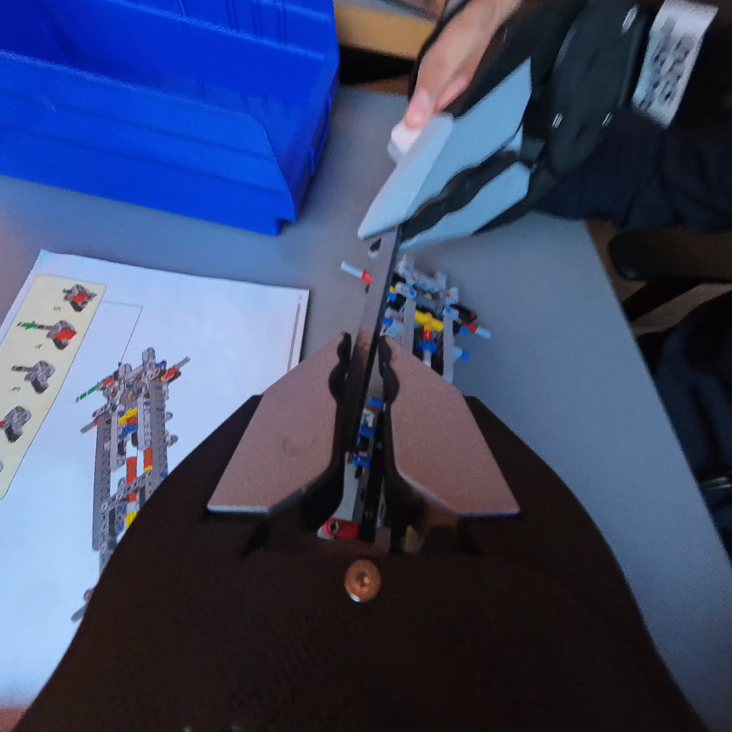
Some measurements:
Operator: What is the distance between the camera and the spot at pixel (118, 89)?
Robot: roughly 17.2 cm
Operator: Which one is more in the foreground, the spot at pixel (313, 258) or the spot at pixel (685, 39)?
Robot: the spot at pixel (685, 39)
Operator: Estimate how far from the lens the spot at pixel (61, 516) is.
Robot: roughly 17.0 cm
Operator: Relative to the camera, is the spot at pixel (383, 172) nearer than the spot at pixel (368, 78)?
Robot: yes
